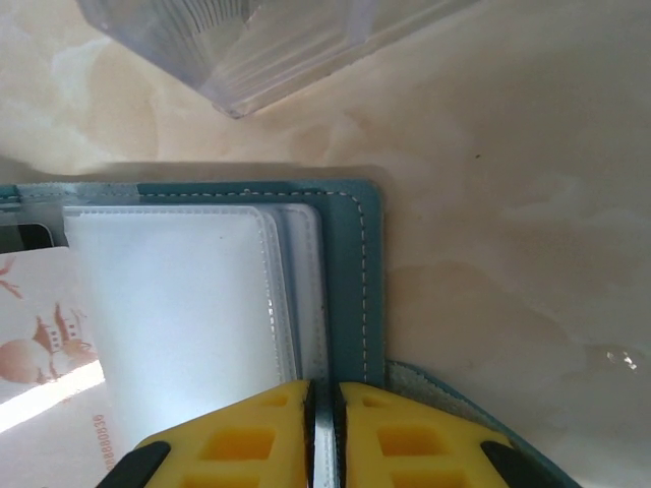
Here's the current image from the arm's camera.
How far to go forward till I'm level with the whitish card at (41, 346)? 1.3 cm
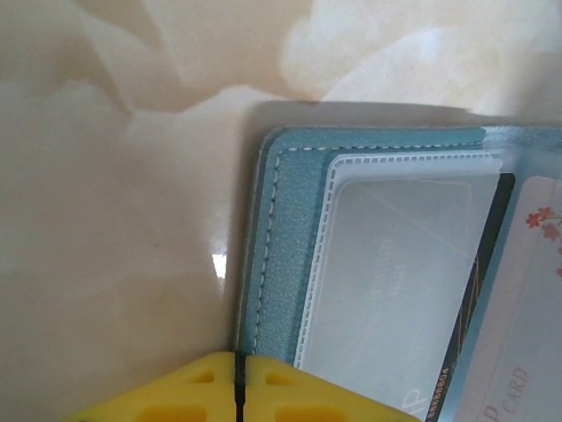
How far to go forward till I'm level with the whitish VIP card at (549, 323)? 1.8 cm
